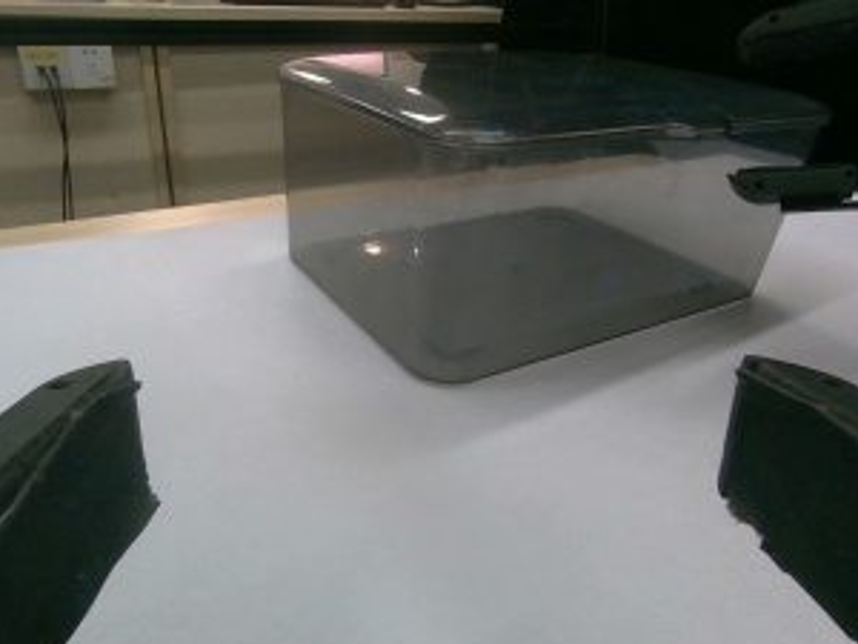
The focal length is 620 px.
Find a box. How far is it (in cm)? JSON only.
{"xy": [521, 221], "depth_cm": 22.9}
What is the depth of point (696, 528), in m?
0.199
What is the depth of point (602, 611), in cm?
17.1
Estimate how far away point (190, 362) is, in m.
0.266
